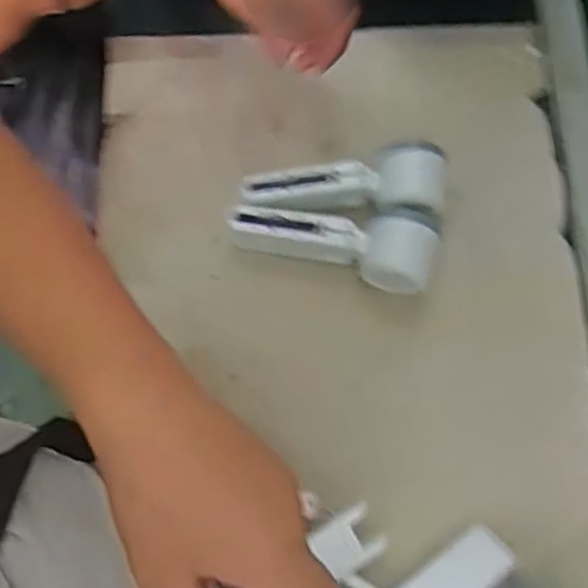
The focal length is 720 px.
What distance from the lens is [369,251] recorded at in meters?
0.569

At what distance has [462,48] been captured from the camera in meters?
0.654

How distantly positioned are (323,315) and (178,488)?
31.9 centimetres

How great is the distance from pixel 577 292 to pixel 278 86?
299 millimetres

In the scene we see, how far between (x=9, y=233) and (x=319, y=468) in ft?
1.090

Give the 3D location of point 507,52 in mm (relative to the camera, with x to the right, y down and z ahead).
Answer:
(191, -217, 651)

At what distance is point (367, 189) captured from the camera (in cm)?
59.1

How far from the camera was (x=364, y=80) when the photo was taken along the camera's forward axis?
62.1cm

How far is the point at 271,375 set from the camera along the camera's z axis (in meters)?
0.563

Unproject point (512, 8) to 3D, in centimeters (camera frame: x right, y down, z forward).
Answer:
(20.1, -26.4, 66.9)

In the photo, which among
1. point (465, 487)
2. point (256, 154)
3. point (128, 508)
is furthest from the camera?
point (256, 154)

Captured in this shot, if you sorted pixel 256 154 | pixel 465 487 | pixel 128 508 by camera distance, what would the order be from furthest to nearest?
pixel 256 154, pixel 465 487, pixel 128 508

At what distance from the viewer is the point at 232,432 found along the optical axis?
28.9 centimetres

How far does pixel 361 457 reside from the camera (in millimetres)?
553

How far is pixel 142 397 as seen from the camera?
0.282 meters

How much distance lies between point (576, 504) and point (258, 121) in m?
0.394

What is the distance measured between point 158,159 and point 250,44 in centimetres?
13.2

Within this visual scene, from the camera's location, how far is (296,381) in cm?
56.3

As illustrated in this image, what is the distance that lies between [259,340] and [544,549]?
26.3cm

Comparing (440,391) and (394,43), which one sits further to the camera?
(394,43)

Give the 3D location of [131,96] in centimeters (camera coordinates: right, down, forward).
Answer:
(-15.0, -18.2, 65.7)

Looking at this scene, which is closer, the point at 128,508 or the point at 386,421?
the point at 128,508

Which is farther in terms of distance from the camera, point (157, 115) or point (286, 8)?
point (157, 115)
